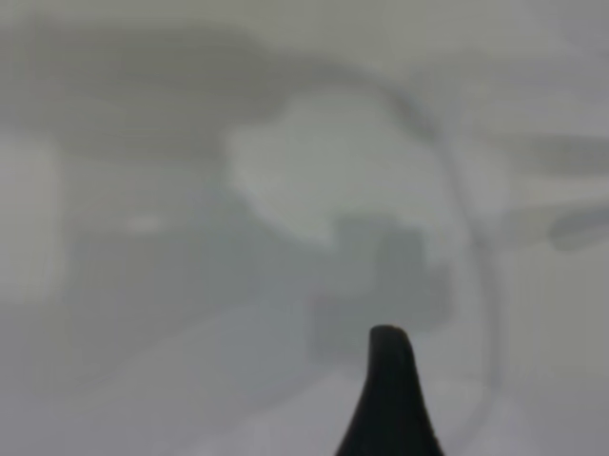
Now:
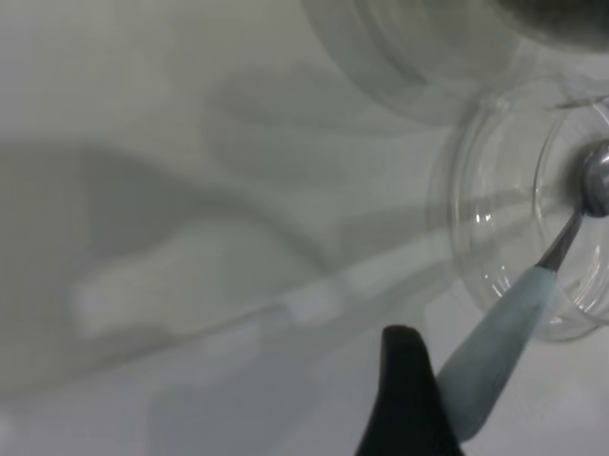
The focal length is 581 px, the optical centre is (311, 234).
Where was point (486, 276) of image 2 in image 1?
out of view
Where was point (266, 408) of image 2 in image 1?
[496, 273]
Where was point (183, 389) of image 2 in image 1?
[448, 240]
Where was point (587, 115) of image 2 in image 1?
out of view
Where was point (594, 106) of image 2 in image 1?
out of view
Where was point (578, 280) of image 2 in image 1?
out of view
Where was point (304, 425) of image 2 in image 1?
[517, 295]
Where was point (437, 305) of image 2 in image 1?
out of view
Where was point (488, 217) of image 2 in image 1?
out of view
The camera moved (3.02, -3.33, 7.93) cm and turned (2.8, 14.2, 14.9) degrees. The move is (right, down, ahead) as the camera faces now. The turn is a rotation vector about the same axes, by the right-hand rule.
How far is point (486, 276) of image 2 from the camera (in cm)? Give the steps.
Same point in image 1: out of view, so can't triangulate
Estimated depth ≈ 20.2 cm
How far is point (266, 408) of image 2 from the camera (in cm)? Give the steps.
Same point in image 1: (496, 273)
Lens distortion: small
Corrected for the turn = (496, 273) rotated by (-2.8, -14.2, -14.9) degrees = (355, 270)
Parallax in y = 270 - 408 = -138 px
Pixels from centre = 270 - 234 = 36 px
Depth = (focal length * move down - pixels from centre * move ahead) / parallax = (581 * (-3.33) - 36 * 7.93) / (-138) = (-1934.73 - 285.48) / (-138) = -2220.21 / (-138) = 16.1 cm
